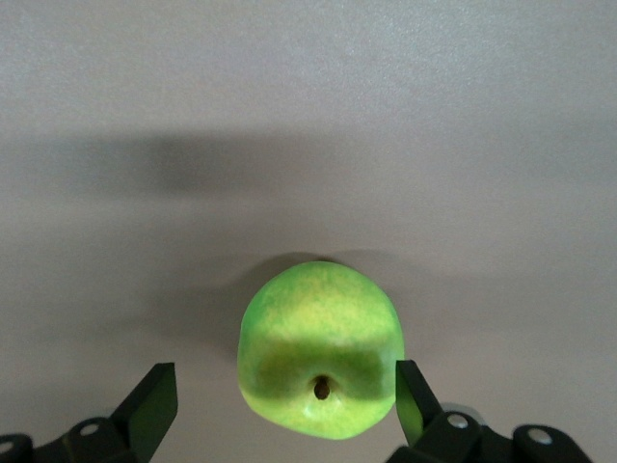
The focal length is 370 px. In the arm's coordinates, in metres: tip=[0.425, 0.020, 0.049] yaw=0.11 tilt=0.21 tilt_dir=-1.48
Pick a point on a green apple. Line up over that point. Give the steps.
Green apple: at (318, 333)
Where the gripper would land: (286, 368)
Offset right in the picture: about 0.014 m
Offset up in the picture: about 0.024 m
Picture right, in the arm's axes = (cos(yaw), sin(yaw)) = (cos(0.11), sin(0.11)) = (0.994, 0.110)
Picture up, in the arm's axes = (-sin(yaw), cos(yaw)) = (-0.110, 0.994)
Move = offset right * picture right + offset up * picture up = 0.014 * (0.994, 0.110) + 0.024 * (-0.110, 0.994) = (0.011, 0.025) m
Target = tip + move = (0.425, 0.020) + (0.011, 0.025) = (0.436, 0.045) m
Length of the move = sqrt(0.011^2 + 0.025^2) = 0.027 m
Already lined up (within 0.02 m)? 0.027 >= 0.02, so no
